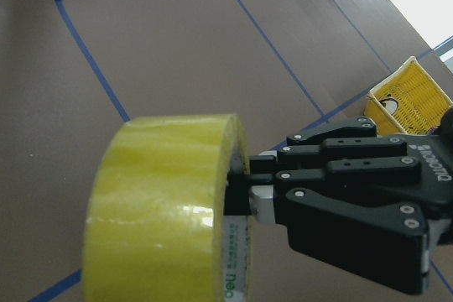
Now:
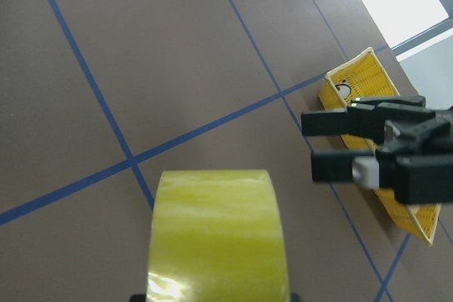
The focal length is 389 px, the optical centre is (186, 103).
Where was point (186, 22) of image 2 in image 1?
[220, 60]
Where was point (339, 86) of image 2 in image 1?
[384, 102]
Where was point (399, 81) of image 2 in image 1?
[449, 86]
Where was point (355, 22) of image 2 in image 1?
[392, 31]
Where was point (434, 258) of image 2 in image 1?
out of view
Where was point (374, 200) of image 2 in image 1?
hidden
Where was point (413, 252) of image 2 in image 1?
out of view
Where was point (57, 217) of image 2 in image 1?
hidden
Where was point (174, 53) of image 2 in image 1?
[211, 93]
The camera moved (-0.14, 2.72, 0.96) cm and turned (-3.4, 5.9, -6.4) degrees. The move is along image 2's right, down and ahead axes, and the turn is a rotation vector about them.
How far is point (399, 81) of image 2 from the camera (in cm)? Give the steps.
Match in image 1: (449, 86)
Lens distortion: small
Without the rotation = (449, 86) rotated by (3.4, -5.9, 6.4) degrees = (396, 90)
Shift in y = 90 - 81 = 9 px, too small to triangulate
Estimated depth ~ 126.4 cm
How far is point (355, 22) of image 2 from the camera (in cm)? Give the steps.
Match in image 1: (392, 31)
Lens distortion: small
Without the rotation = (392, 31) rotated by (3.4, -5.9, 6.4) degrees = (353, 31)
Shift in y = 31 - 22 = 9 px, too small to triangulate
Estimated depth ~ 122.7 cm
